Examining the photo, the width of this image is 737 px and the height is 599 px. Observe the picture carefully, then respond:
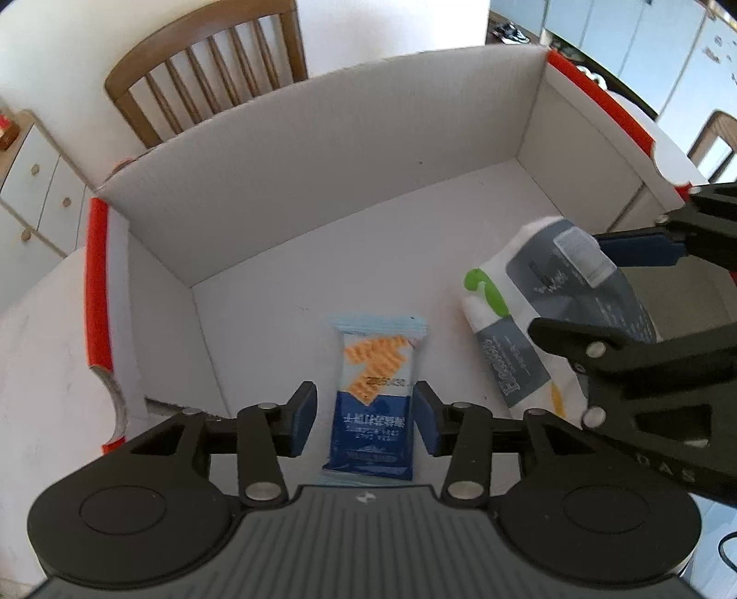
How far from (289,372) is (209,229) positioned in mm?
96

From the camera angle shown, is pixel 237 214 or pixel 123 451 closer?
pixel 123 451

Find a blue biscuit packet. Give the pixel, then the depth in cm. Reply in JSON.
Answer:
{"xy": [374, 392], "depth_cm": 17.0}

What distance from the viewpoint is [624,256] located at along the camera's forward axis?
137 millimetres

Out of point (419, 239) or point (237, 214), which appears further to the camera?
point (419, 239)

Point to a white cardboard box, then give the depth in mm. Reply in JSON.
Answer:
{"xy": [322, 184], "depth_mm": 195}

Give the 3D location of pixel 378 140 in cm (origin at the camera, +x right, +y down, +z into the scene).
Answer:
(0.8, -9.5, 18.1)

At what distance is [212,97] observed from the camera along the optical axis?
653 millimetres

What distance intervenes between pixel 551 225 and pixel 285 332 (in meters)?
0.163

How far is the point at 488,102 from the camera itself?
180 mm

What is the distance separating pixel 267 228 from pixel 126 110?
0.636m

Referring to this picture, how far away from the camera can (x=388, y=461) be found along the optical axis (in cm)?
15.8

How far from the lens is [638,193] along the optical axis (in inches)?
5.60

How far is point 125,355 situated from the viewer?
107mm

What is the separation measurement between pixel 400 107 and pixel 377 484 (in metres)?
0.199

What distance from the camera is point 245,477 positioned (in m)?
0.064

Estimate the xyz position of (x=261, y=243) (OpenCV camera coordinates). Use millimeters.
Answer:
(-67, -42, 216)

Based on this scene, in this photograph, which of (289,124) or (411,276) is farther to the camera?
(411,276)

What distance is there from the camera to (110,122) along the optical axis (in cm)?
60.1
